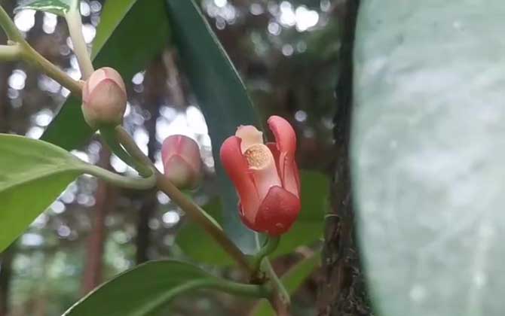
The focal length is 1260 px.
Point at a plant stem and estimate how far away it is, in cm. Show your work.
Location: (185, 203)
Endpoints: (116, 128), (253, 271)
Size in the image = √((253 - 116)² + (271 - 128)²) = 198 px
True size ≈ 2.9 cm
Depth = focal length × true size / size in the image = 1260 × 2.9 / 198 = 18.5 cm
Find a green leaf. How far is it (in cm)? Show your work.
Location: (288, 241)
Endpoints: (182, 250), (327, 203)
Size in the image = √((327 - 182)² + (250 - 203)²) = 152 px
True size ≈ 2.9 cm
Depth = focal length × true size / size in the image = 1260 × 2.9 / 152 = 24.0 cm
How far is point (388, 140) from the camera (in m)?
0.12
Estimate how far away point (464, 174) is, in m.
0.12
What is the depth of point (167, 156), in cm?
19.1
